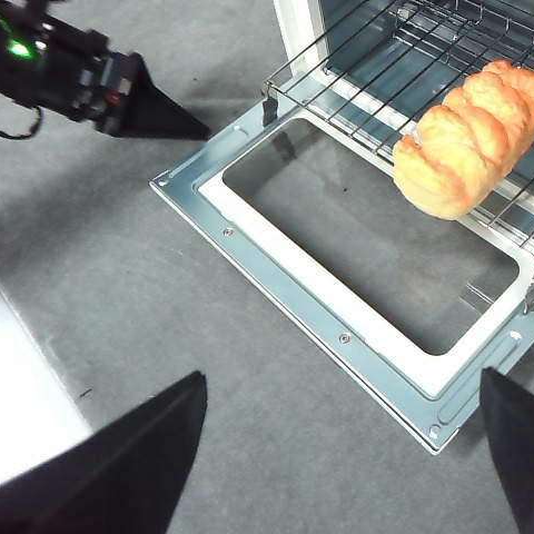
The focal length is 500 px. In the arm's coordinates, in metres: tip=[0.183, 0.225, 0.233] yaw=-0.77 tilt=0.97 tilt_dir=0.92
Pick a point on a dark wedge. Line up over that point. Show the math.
Dark wedge: pixel (157, 106)
Where the gripper would land: (400, 513)
Offset right in the picture ≈ -0.177 m
Offset up in the picture ≈ 0.294 m
Picture right, in the arm's axes = (cos(yaw), sin(yaw)) = (cos(-0.77), sin(-0.77)) = (0.718, -0.696)
Picture up, in the arm's axes = (-sin(yaw), cos(yaw)) = (0.696, 0.718)
Move = offset right · picture right + offset up · picture up = -0.177 · (0.718, -0.696) + 0.294 · (0.696, 0.718) = (0.078, 0.334) m
Target = tip + move = (0.183, 0.225) + (0.078, 0.334) = (0.261, 0.559) m
Length of the move = √(0.078² + 0.334²) = 0.343 m
Lined up before moving (within 0.02 m)? 0.343 ≥ 0.02, so no
